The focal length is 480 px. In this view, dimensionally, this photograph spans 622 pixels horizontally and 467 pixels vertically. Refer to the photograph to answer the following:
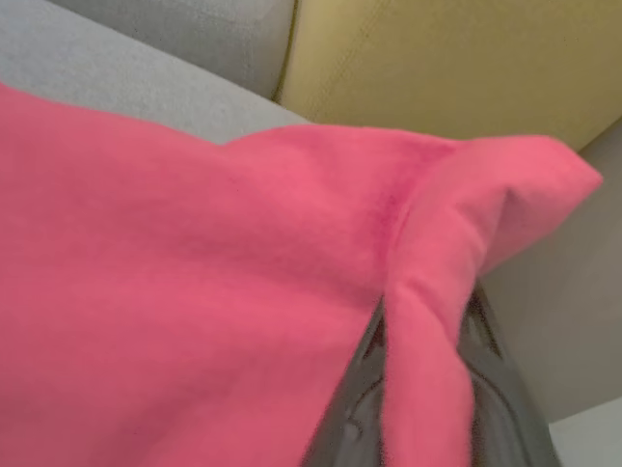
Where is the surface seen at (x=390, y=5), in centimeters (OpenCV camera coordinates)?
(6.5, -19.1, 39.7)

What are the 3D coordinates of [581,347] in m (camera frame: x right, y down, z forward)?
(0.280, 0.120, 0.446)

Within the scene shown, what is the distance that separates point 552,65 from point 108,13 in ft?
1.25

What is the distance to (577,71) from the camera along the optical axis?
39.3 centimetres

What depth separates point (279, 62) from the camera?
0.54m

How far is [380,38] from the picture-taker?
41.5 centimetres

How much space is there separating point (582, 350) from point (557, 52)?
0.30m

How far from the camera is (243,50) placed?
1.649 ft

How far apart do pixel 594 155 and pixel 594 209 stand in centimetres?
6.5

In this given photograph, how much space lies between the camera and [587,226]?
1.516 feet

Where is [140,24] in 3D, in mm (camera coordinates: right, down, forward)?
(-143, -179, 455)

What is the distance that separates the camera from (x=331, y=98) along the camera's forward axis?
1.546 ft

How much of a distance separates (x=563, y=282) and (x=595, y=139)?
0.17 meters

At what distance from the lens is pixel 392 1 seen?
0.40 meters

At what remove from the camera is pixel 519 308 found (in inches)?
20.49

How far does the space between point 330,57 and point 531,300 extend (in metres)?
0.34

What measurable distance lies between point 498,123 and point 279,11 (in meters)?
0.28

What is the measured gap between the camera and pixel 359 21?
1.405ft
